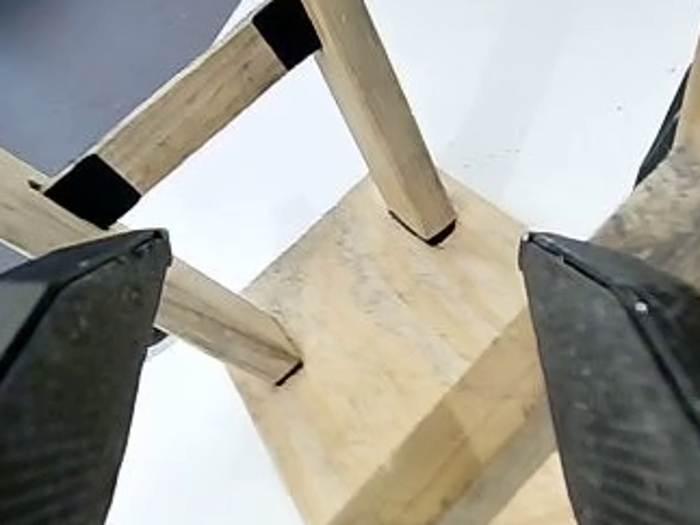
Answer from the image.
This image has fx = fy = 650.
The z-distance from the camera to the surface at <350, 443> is 253 millimeters.
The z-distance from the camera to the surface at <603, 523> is 73 millimeters.
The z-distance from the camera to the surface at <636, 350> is 65 millimeters.
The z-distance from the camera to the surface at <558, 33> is 337 millimeters.
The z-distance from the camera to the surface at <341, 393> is 266 millimeters.
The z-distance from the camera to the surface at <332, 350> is 280 millimeters.
